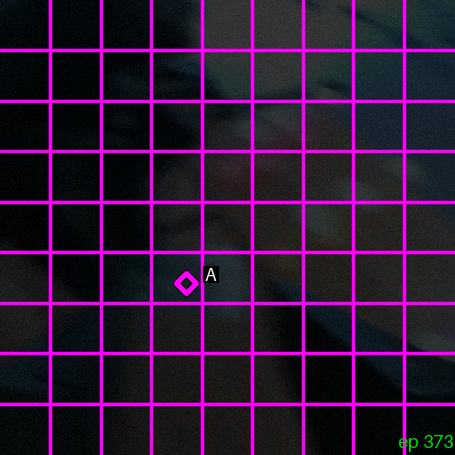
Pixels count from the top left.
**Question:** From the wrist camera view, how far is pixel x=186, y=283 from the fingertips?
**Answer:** approx. 2.7 cm

